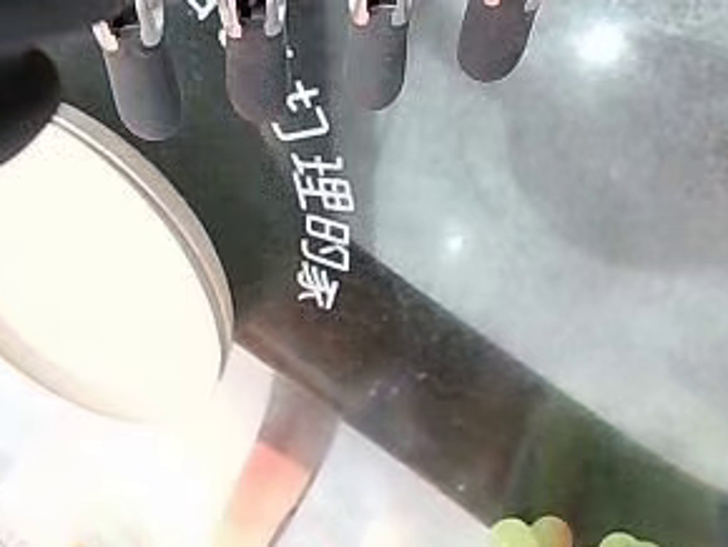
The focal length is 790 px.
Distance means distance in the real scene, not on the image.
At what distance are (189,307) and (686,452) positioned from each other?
0.22m

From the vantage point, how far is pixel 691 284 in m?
0.29

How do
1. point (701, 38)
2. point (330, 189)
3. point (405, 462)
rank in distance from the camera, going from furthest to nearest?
1. point (405, 462)
2. point (330, 189)
3. point (701, 38)

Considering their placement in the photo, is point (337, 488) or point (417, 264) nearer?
point (417, 264)

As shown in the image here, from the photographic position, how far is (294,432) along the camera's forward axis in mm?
439

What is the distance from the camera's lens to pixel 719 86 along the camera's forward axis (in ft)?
0.80

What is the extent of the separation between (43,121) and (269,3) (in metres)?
0.09

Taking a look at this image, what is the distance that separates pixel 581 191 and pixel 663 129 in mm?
35

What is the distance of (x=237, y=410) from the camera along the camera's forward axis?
1.467 feet

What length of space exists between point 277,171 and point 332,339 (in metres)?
0.09

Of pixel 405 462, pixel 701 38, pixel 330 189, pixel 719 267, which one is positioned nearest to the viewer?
pixel 701 38

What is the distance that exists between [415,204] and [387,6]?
6.46 inches

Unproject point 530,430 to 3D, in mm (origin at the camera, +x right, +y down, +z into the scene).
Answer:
(74, 71, 361)

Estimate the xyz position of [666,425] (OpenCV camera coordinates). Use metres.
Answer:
(0.120, 0.061, 0.328)

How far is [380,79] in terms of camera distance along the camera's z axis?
7.09 inches

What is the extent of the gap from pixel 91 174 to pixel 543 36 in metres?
0.20

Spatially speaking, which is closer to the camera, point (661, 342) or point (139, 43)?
point (139, 43)

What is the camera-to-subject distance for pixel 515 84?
265mm

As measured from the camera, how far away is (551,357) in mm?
331

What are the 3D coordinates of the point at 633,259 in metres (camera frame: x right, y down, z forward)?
(0.095, -0.005, 0.288)

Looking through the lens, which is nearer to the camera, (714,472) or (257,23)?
(257,23)

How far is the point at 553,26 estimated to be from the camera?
25.0cm

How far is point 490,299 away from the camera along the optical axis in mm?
326
